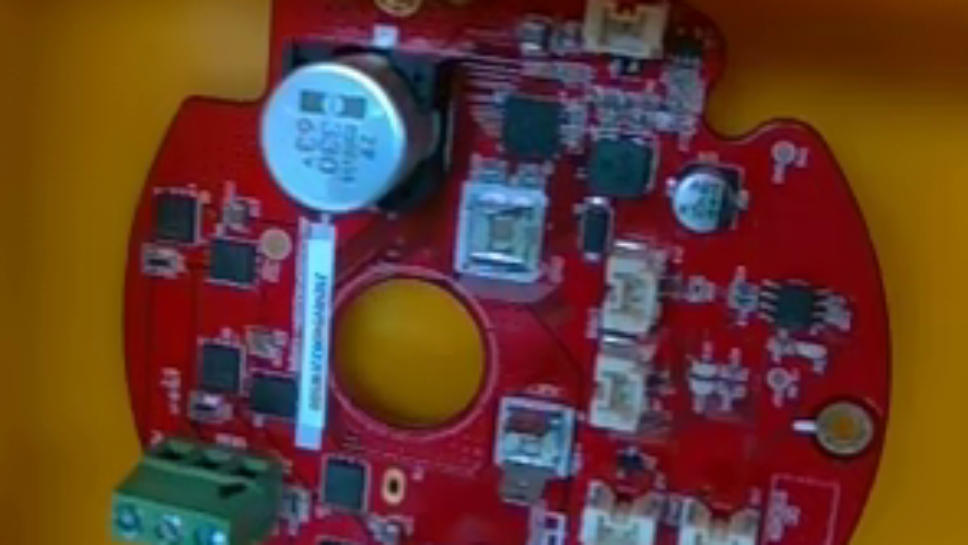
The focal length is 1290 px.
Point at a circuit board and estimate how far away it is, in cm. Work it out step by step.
Pixel: (684, 389)
Edge pixels: (133, 237), (884, 425)
Span in the image = √((884 − 133)² + (425 − 237)²) = 774 px
True span ≈ 9.1 cm
Depth = focal length × true span / span in the image = 1290 × 9.1 / 774 = 15.2 cm
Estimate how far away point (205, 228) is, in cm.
15.7
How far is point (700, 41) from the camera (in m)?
0.139
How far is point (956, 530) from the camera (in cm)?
15.9
